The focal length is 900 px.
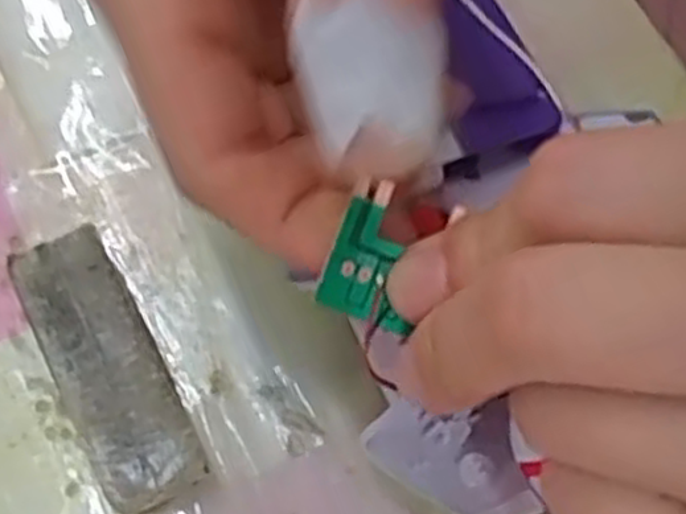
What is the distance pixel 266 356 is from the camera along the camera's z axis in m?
0.226

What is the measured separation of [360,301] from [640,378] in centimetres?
5.9

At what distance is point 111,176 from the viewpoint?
0.800 ft

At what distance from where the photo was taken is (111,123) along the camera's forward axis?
24.8 cm

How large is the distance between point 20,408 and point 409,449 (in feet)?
0.316

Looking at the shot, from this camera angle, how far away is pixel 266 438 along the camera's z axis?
218mm

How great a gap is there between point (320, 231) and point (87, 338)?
0.078 meters

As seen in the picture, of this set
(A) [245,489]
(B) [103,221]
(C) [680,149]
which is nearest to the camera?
(C) [680,149]

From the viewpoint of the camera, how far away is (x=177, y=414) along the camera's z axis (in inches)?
8.08

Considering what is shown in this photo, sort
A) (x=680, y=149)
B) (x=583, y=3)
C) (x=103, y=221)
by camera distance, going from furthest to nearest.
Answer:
(x=583, y=3), (x=103, y=221), (x=680, y=149)

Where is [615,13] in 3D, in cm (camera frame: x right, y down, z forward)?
(8.0, -7.1, 27.1)

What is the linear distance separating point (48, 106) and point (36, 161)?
1.6 centimetres

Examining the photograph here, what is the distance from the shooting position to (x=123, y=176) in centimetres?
24.4

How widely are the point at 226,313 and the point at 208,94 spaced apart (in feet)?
0.276

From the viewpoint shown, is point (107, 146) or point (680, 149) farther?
point (107, 146)

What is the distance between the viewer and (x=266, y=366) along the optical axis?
225 millimetres

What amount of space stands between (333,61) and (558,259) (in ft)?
0.152

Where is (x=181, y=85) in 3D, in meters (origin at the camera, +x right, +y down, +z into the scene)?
(-0.028, -0.029, 0.156)

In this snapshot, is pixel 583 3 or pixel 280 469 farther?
pixel 583 3

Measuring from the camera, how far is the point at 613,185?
0.409ft

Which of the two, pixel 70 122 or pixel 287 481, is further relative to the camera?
pixel 70 122

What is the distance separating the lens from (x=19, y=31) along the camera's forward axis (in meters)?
0.256

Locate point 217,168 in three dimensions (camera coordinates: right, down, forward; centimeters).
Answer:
(-2.2, -1.6, 16.0)
